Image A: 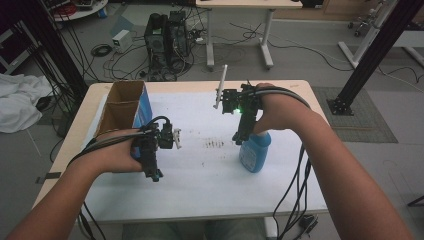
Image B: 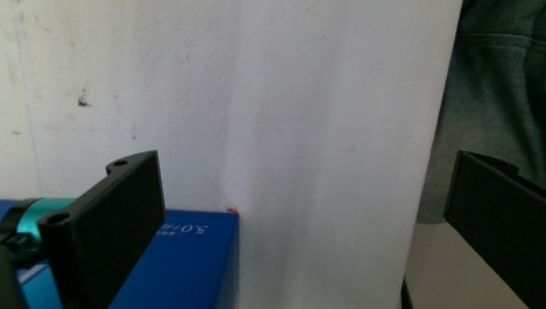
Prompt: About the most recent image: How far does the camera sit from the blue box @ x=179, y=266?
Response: About 17.4 centimeters.

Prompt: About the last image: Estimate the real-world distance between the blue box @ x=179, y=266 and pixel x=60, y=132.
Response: About 14.2 centimeters.

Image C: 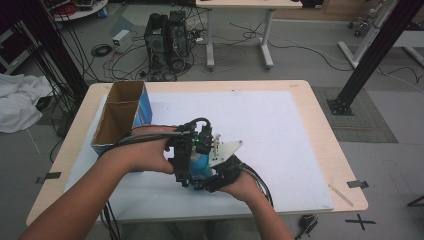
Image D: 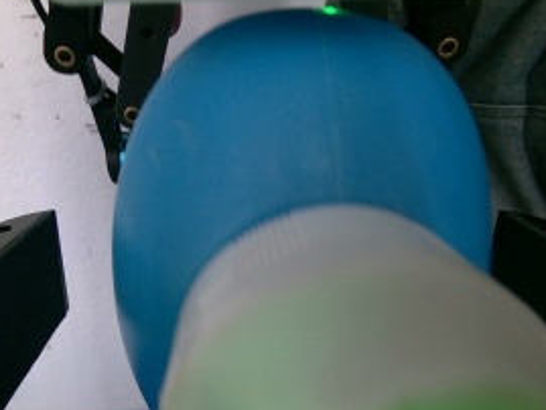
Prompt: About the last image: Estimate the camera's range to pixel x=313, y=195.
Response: About 6.8 centimeters.

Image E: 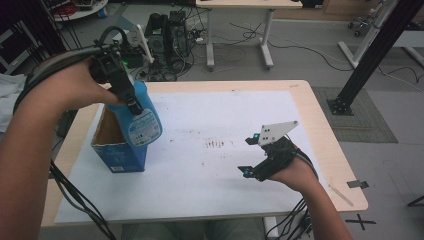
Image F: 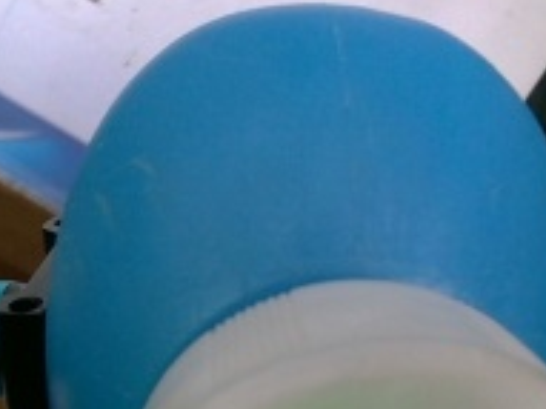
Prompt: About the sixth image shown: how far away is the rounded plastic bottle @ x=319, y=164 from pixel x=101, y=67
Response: About 32.3 centimeters.

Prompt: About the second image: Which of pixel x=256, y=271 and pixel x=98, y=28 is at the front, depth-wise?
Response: Pixel x=98, y=28.

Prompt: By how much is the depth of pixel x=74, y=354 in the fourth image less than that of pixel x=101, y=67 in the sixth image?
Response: 10.4 centimeters.

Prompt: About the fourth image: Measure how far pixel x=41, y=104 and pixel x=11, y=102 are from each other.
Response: About 1.7 centimeters.

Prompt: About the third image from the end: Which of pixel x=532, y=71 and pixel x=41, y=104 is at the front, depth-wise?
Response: Pixel x=41, y=104.

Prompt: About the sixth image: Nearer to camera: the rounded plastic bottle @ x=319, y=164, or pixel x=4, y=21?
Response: The rounded plastic bottle @ x=319, y=164.

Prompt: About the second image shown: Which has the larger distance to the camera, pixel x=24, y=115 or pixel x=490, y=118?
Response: Pixel x=490, y=118.

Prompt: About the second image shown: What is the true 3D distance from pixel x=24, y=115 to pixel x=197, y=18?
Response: About 14.9 centimeters.

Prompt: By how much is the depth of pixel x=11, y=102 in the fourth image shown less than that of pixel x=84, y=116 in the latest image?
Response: 14.6 centimeters.

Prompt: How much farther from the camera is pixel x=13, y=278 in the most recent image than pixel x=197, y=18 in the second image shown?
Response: 16.9 centimeters.

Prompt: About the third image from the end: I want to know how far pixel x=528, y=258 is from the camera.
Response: About 9.1 centimeters.

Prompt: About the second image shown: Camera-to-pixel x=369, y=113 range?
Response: About 21.8 centimeters.

